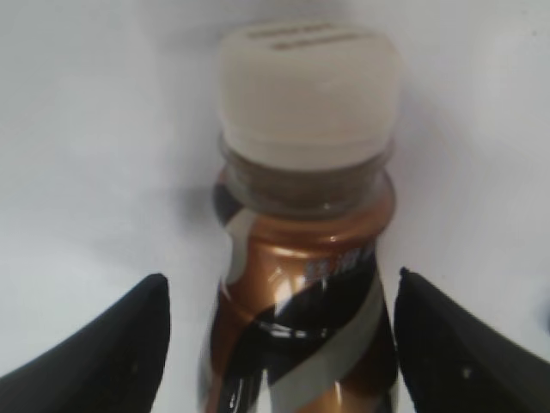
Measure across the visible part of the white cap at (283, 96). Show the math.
Actual size ≈ 4.5 cm
Opposite edges: (220, 96), (398, 96)
Apparent size = 398 − 220 = 178 px
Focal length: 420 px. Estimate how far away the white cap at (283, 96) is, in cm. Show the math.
Distance = focal length × actual size / apparent size = 420 × 4.5 / 178 = 10.6 cm
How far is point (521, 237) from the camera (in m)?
0.14
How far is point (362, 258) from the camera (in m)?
0.08
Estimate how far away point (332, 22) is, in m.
0.10
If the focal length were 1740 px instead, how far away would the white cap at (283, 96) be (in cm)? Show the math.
Distance = focal length × actual size / apparent size = 1740 × 4.5 / 178 = 44.0 cm
